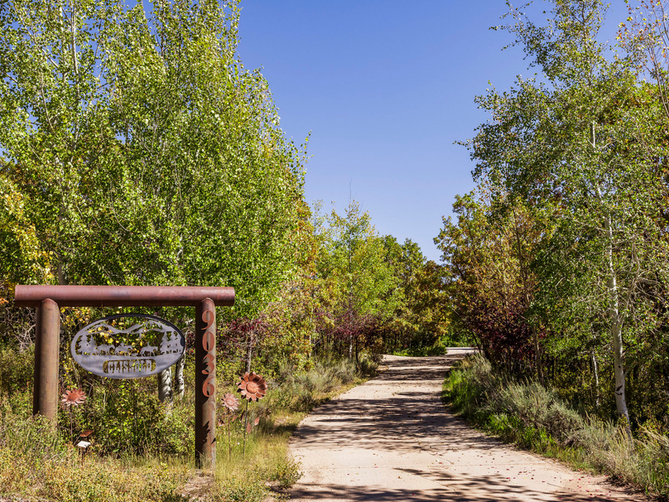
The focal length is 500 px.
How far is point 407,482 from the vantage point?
7.22 m

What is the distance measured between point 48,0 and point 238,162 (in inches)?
273

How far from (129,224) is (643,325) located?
1027cm

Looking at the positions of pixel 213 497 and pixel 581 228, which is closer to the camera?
pixel 213 497

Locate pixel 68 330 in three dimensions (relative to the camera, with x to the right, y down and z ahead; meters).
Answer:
(-6.02, 1.80, 11.66)

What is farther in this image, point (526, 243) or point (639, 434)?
point (526, 243)

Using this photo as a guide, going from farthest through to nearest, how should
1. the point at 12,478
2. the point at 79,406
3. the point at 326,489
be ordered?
the point at 79,406, the point at 326,489, the point at 12,478

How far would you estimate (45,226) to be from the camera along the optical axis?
11.0 meters

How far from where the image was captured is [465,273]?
2190 centimetres

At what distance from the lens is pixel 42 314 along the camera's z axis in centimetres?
712

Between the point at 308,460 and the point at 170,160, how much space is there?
6.58 metres

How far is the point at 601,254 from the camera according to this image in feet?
33.3

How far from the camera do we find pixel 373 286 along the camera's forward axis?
23.5 meters

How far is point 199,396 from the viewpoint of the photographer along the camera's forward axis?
752 centimetres

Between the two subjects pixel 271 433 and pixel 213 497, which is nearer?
pixel 213 497

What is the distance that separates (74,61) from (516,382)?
14231mm

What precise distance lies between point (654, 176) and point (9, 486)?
12.0 meters

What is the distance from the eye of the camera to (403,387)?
19.5 meters

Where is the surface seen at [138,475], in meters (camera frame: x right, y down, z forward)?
(-2.33, 2.68, 6.08)

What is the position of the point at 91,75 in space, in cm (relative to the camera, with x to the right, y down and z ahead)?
(-577, -417, 1224)

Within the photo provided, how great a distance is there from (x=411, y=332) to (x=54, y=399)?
35.3 m

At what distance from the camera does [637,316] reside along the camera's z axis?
32.6 ft

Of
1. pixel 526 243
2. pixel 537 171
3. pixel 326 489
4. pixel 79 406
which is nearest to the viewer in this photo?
pixel 326 489
